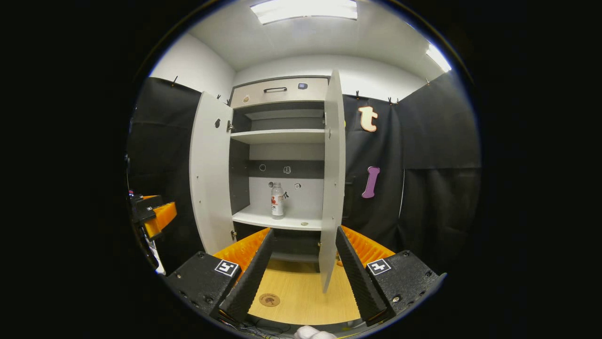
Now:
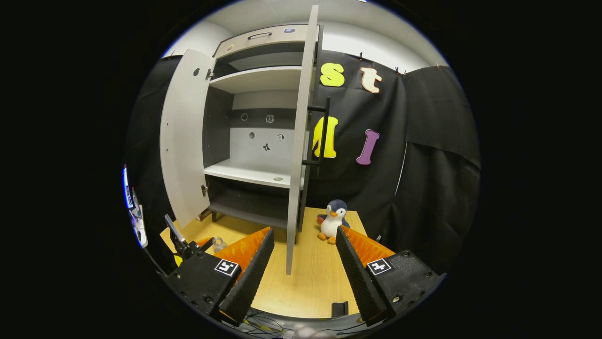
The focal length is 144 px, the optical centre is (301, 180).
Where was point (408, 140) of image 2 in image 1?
[405, 167]
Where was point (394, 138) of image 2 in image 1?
[393, 169]
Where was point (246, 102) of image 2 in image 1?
[263, 153]
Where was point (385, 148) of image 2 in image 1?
[386, 179]
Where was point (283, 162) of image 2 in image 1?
[305, 208]
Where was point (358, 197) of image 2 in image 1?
[366, 226]
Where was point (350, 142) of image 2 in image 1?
[355, 181]
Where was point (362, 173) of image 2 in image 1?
[368, 205]
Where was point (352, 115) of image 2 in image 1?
[354, 157]
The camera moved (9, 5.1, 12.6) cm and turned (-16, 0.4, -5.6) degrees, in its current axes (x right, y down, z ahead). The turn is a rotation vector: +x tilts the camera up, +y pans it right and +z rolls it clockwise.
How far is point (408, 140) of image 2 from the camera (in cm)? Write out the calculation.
Match in image 1: (405, 167)
Lens distortion: too large to triangulate
Depth by eye ≈ 82.7 cm
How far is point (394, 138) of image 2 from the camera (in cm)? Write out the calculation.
Match in image 1: (393, 169)
Lens distortion: too large to triangulate
Depth by eye ≈ 86.4 cm
